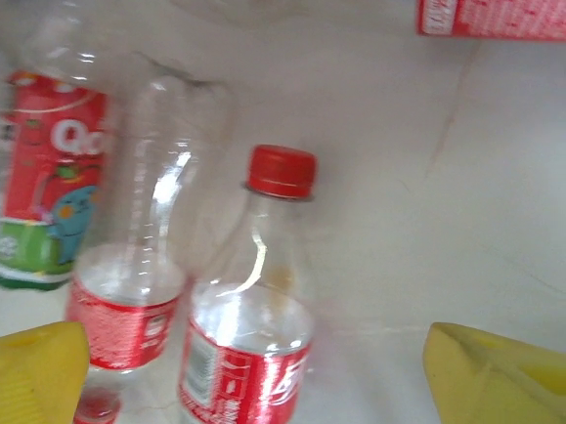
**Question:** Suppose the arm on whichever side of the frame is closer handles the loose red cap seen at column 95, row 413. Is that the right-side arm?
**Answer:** no

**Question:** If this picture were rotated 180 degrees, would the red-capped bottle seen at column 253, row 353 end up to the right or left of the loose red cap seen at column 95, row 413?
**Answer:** left

